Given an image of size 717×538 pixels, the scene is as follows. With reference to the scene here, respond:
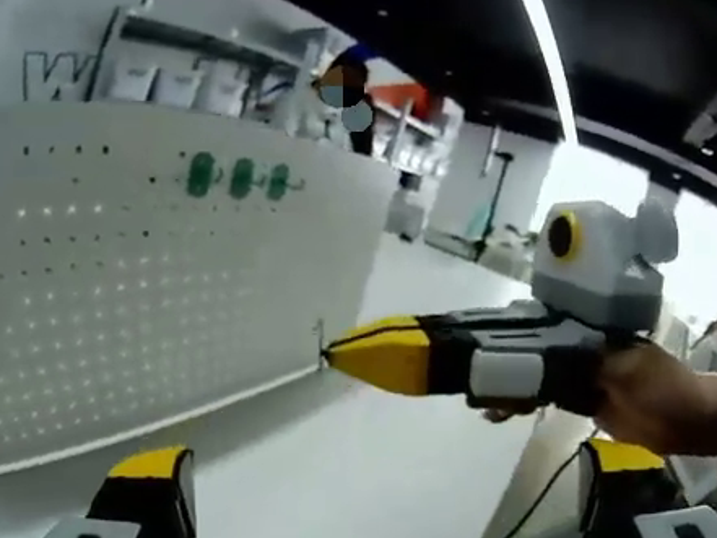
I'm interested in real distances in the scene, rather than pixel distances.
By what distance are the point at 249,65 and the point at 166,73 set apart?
109.3 centimetres

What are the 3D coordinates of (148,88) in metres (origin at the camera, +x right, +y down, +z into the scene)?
(-1.262, -1.085, 1.578)

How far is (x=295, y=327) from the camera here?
20.31 inches

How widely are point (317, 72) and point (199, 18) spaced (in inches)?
44.64

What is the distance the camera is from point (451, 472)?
1.381 ft

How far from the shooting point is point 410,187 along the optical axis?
14.103ft

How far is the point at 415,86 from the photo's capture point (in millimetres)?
4242

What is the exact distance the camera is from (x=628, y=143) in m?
3.68

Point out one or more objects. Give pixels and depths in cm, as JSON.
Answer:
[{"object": "white pegboard mounting plate", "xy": [101, 282], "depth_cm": 26.3}, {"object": "white table", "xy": [345, 509], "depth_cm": 33.1}]

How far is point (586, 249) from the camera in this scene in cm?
14.3

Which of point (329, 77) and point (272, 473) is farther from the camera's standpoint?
point (329, 77)

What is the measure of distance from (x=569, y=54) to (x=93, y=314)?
3.97 metres

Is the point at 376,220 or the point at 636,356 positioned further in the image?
the point at 376,220

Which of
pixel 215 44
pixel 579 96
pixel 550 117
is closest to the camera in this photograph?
pixel 215 44

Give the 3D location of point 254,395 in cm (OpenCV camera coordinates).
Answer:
(-16.2, 19.1, 48.8)

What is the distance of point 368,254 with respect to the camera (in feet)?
1.95

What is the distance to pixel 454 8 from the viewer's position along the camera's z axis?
95.24 inches

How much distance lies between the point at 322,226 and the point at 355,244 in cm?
9.0
